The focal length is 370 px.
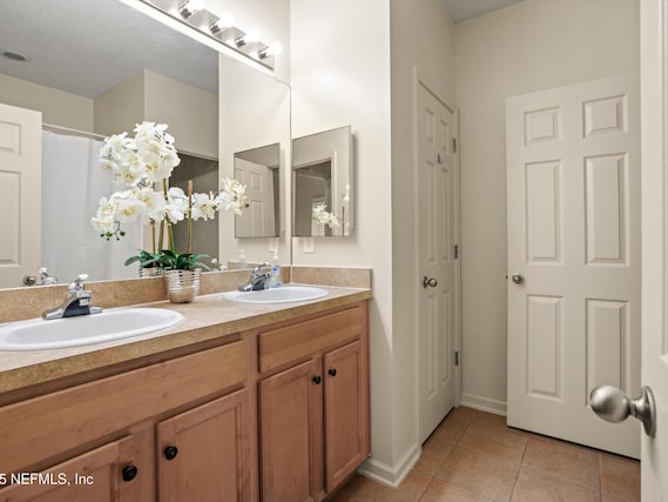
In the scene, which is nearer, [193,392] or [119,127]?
[193,392]

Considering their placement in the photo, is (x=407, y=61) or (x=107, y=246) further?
(x=407, y=61)

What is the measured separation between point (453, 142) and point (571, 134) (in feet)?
2.31

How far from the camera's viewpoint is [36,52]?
126cm

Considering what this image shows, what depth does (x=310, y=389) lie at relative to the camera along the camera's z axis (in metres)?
1.46

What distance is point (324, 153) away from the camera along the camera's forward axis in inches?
77.8

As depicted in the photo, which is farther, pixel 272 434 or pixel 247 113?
pixel 247 113

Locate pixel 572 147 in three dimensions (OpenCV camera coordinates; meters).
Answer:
(1.33, -0.57, 2.03)

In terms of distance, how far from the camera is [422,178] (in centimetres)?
204

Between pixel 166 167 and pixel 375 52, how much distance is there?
3.70 ft

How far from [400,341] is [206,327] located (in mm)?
1072

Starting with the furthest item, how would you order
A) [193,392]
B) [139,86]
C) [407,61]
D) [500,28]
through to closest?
1. [500,28]
2. [407,61]
3. [139,86]
4. [193,392]

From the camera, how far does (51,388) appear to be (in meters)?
0.78

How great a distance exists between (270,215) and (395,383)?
1132 mm

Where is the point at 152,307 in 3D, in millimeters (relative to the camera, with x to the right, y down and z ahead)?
(-696, 216, 1425)

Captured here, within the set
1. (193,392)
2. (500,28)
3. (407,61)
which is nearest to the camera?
(193,392)

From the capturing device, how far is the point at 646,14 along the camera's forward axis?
1.59 ft

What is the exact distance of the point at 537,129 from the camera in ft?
6.98

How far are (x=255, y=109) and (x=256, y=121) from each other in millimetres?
63

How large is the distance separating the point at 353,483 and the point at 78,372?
1.43 m

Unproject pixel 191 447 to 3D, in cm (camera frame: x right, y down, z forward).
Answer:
(-39, 55, 103)

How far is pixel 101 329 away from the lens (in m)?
1.22

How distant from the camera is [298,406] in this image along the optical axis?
1.40 m
